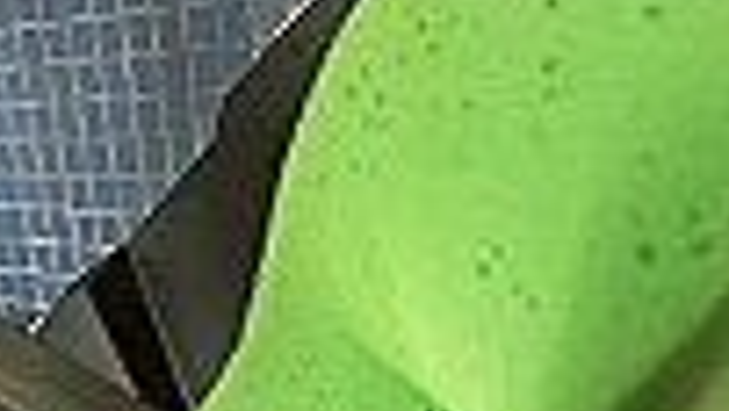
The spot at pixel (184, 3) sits 77.5 cm from the camera.
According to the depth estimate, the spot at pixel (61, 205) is 98.7 cm from the camera.
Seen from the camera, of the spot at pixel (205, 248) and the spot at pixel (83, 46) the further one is the spot at pixel (83, 46).
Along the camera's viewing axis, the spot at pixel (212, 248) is 49.7 cm out.
